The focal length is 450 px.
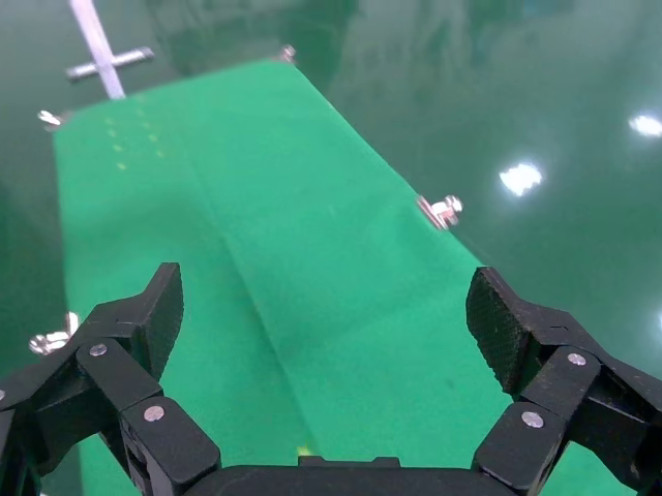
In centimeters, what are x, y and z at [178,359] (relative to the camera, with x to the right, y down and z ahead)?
(-20.5, 14.9, 58.9)

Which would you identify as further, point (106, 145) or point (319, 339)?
point (106, 145)

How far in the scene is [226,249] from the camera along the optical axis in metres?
0.70

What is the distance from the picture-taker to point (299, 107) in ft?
3.08

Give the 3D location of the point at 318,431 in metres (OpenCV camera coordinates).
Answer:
(-0.016, 0.213, 0.520)

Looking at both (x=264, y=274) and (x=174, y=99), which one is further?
(x=174, y=99)

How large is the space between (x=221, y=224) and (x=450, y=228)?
0.36 metres

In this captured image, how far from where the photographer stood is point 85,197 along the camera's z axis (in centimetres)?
81.2

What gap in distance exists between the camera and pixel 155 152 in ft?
2.90

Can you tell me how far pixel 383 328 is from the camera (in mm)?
598

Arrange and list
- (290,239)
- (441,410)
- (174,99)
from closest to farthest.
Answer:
(441,410)
(290,239)
(174,99)

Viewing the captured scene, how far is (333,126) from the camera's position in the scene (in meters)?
0.89

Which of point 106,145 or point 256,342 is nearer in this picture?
point 256,342

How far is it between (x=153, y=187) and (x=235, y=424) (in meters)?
0.48

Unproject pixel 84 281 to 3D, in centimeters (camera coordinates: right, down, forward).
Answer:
(-39.1, 5.3, 68.5)

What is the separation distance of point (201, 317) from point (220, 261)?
0.10m

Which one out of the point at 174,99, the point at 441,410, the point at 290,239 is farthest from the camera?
the point at 174,99

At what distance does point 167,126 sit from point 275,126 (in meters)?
0.24

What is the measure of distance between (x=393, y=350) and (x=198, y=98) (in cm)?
73.3

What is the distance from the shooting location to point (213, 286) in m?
0.66

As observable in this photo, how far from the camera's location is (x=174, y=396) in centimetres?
55.4

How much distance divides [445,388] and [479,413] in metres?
0.04

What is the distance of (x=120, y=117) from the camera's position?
976mm
